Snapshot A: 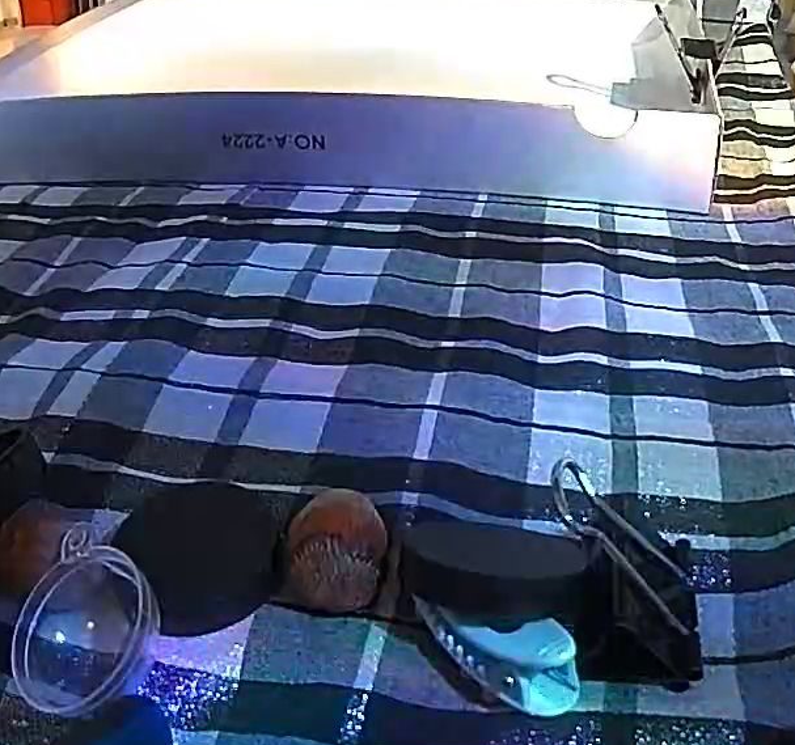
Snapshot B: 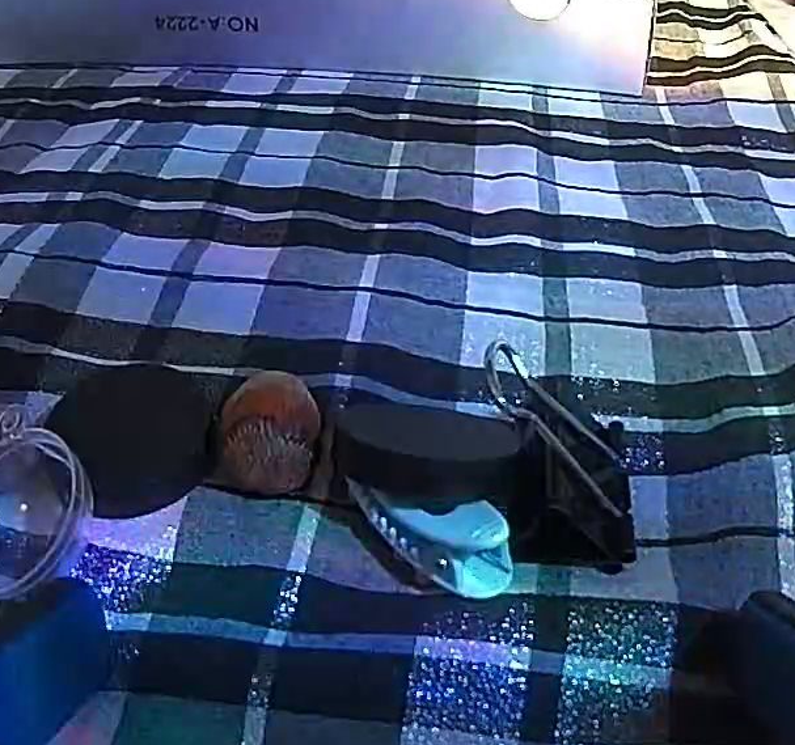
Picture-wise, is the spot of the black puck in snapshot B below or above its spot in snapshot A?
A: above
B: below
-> A: above
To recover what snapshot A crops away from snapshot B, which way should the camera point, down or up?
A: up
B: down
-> B: down
